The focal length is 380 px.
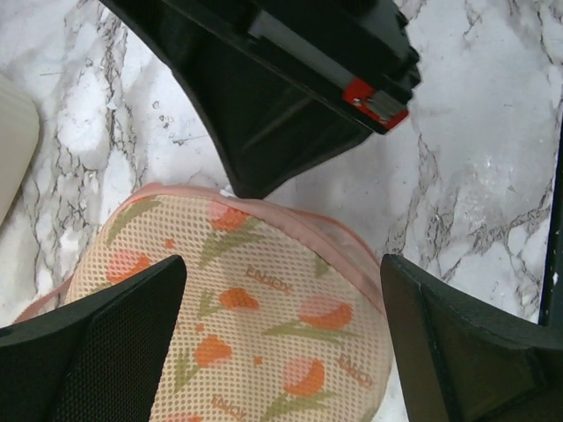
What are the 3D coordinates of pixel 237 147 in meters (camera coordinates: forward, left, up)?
(0.149, 0.017, 0.025)

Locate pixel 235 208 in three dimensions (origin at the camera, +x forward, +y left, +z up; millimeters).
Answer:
(175, 21, 1)

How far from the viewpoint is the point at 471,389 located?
0.070 metres

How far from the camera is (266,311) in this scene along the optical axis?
19.4cm

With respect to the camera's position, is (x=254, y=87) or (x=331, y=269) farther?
(x=331, y=269)

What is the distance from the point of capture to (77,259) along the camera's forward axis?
287mm

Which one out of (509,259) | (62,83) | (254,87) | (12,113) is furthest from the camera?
(62,83)

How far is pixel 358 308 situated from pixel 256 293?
5.1cm

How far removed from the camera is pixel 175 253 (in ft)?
0.624

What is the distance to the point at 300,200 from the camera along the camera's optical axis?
0.832 feet

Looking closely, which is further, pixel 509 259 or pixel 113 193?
pixel 113 193

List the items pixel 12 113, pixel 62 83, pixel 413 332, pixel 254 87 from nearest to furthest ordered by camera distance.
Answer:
pixel 413 332, pixel 254 87, pixel 12 113, pixel 62 83

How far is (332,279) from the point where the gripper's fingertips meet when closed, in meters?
0.040

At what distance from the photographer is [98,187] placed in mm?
291

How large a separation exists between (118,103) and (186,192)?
0.154 meters

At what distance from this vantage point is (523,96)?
0.752 feet

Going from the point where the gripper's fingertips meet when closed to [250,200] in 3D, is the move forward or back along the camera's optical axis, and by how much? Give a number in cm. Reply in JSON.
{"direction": "forward", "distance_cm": 2.8}

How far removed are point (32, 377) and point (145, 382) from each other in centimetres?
5.0

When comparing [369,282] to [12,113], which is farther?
[12,113]

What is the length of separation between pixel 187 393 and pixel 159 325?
0.114m

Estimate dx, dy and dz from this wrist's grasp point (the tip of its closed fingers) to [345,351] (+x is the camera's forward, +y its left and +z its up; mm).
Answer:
(40, -32, -50)

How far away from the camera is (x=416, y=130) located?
24.2cm

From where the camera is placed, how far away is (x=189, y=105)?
0.282m

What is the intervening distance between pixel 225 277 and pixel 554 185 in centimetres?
20.0

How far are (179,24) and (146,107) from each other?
0.670 feet

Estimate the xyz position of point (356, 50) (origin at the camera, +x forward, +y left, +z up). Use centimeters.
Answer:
(8.8, -1.8, 3.7)

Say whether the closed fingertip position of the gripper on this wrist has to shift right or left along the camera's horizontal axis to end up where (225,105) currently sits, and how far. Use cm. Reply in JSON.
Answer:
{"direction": "left", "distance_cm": 2.0}
